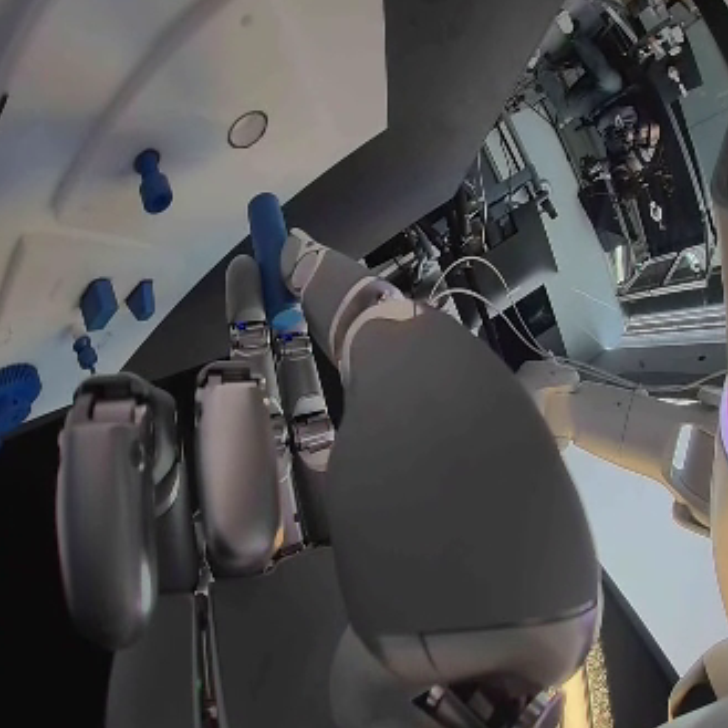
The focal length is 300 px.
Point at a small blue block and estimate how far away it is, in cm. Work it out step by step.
Pixel: (100, 304)
Endpoints: (98, 279), (98, 328)
Apparent size = 328 - 279 = 49 px
Physical size ~ 2.3 cm
Depth = focal length * physical size / apparent size = 300 * 2.3 / 49 = 14.1 cm
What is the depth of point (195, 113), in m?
0.10
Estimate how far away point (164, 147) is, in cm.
9.8
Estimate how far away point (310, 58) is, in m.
0.11
